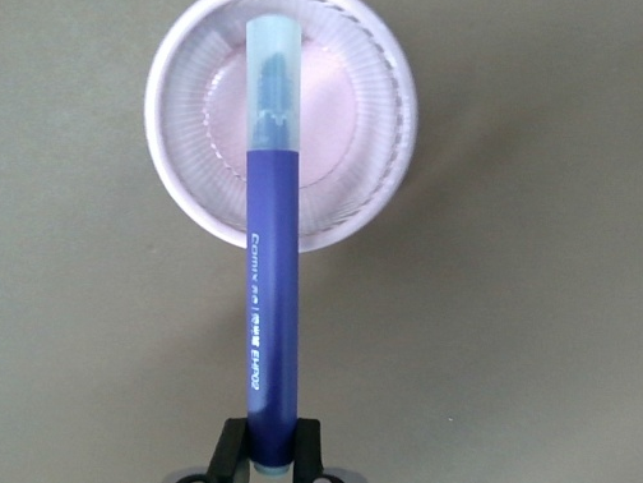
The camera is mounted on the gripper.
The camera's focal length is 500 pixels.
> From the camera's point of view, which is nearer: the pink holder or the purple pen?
The purple pen
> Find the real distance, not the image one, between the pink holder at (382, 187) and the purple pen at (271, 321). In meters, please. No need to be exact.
0.07 meters
